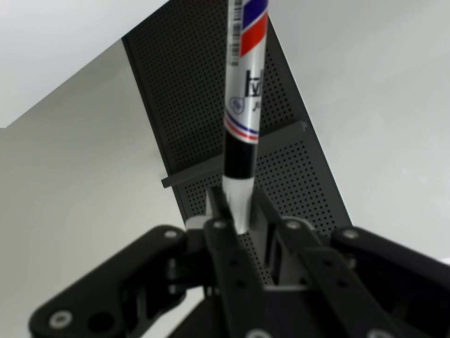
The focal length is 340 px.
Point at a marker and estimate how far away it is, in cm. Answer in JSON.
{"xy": [248, 15], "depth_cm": 13.1}
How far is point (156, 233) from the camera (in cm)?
12.0
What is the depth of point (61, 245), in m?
1.018
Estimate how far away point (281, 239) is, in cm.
12.1
